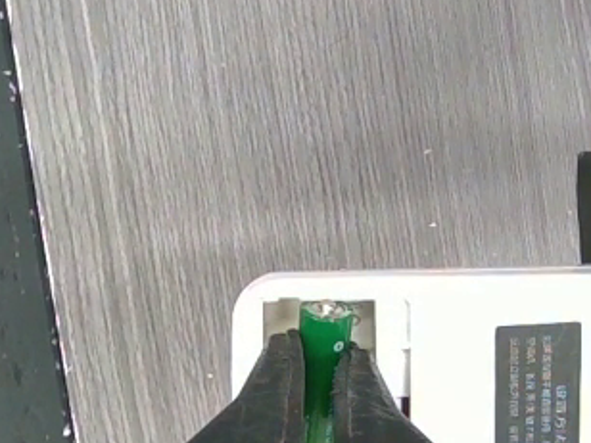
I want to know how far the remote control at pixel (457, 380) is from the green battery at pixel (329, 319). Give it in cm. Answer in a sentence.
The actual distance between the remote control at pixel (457, 380) and the green battery at pixel (329, 319) is close to 2.8 cm.

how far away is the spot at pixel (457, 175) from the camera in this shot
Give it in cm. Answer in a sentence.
From the lens, the spot at pixel (457, 175) is about 35.8 cm away.

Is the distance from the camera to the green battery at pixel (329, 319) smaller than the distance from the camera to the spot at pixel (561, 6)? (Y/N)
Y

